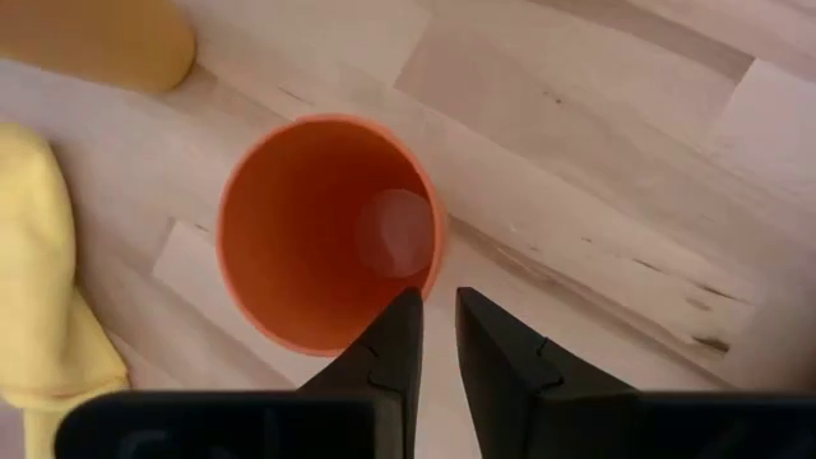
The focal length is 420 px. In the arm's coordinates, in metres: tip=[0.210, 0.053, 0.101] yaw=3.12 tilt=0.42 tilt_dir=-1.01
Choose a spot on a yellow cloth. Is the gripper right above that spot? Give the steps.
Yellow cloth: at (60, 362)
Spot straight below the gripper: (476, 263)
Error right in the image ≈ -0.246 m
Error up in the image ≈ -0.062 m
Image right, in the arm's axes = (cos(yaw), sin(yaw)) = (cos(3.12), sin(3.12)) = (-1.000, 0.022)
Image up, in the arm's axes = (-sin(yaw), cos(yaw)) = (-0.022, -1.000)
Move = error right × image right + error up × image up = -0.246 × (-1.000, 0.022) + (-0.062) × (-0.022, -1.000) = (0.247, 0.057) m
New position = tip + move = (0.210, 0.053) + (0.247, 0.057) = (0.457, 0.110) m
Distance to move = √(0.247² + 0.057²) = 0.253 m
Lined up (within 0.02 m)? 0.253 ≥ 0.02, so no
